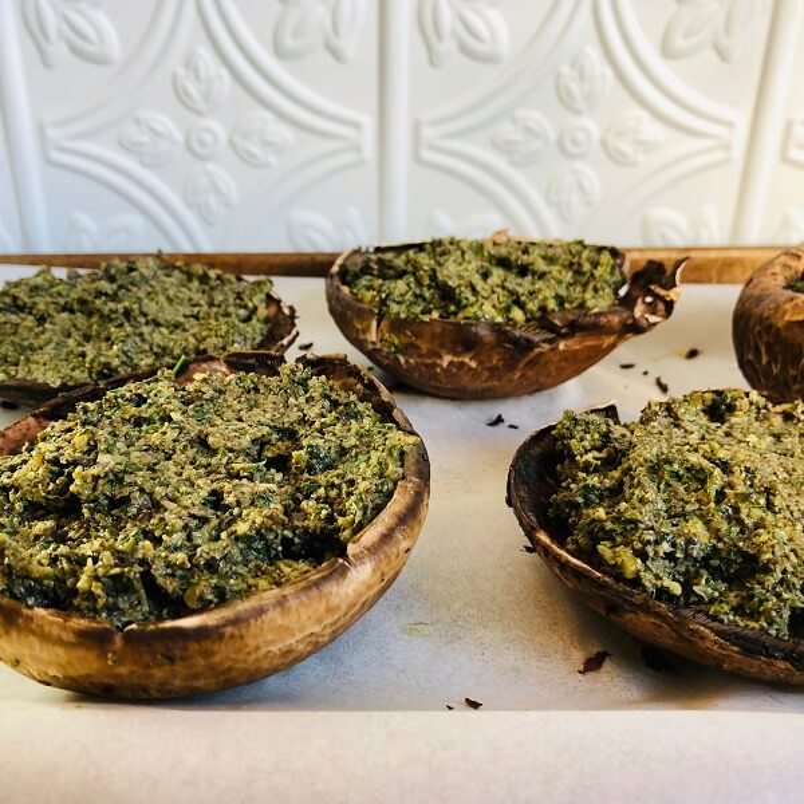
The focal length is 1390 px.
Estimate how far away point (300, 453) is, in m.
0.342
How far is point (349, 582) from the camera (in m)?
0.322
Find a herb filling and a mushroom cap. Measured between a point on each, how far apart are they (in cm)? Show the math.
Herb filling: at (488, 279), depth ≈ 42.7 cm
Mushroom cap: at (496, 342), depth ≈ 41.1 cm
Difference across the image ≈ 2.0 cm
Depth difference = 42.7 − 41.1 = 1.6 cm
Straight-line distance = √(difference across the image² + depth difference²) = √(2.0² + 1.6²) = 2.6 cm
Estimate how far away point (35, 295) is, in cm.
44.1
